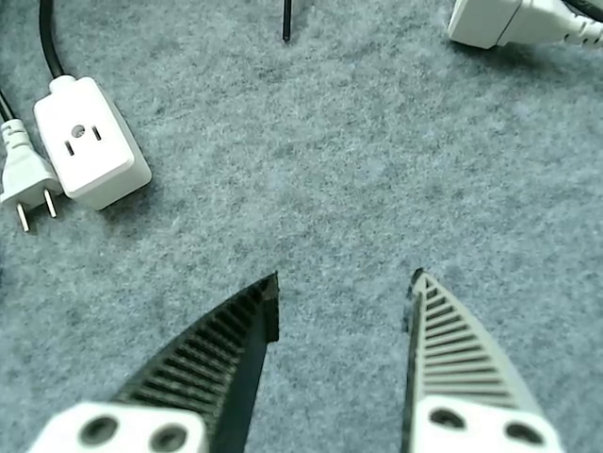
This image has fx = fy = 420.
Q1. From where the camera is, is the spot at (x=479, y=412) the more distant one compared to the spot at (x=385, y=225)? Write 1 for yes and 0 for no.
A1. 0

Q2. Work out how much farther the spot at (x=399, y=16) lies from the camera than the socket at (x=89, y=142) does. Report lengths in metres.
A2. 0.025

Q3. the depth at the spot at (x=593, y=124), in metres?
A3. 0.174

